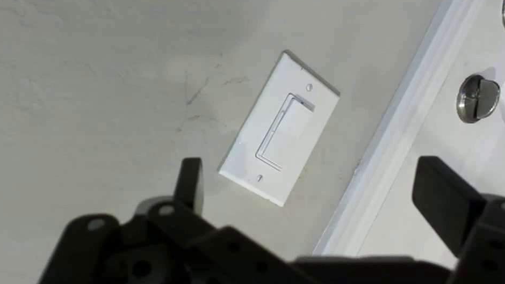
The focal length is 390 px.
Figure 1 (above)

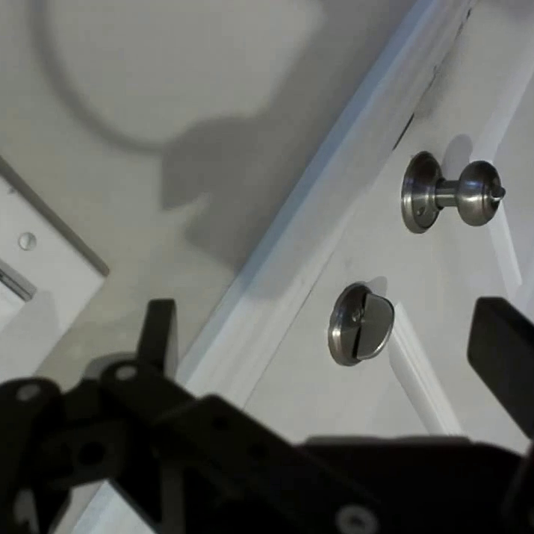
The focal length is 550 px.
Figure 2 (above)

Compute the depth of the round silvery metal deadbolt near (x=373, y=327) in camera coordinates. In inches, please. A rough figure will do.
About 16 inches

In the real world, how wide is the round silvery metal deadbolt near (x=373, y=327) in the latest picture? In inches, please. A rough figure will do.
About 2 inches

